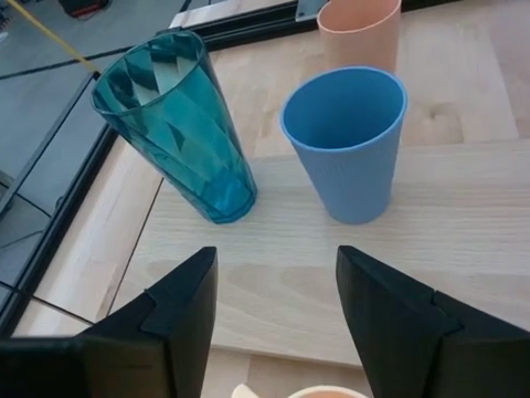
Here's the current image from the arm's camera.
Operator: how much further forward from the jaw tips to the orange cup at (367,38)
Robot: 26.0 cm
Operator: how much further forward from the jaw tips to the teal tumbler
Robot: 14.8 cm
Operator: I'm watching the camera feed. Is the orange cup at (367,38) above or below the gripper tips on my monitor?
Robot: above
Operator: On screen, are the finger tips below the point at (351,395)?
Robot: no
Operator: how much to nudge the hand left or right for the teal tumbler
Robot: 5.3 cm left
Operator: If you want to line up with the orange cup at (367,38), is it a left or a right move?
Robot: right
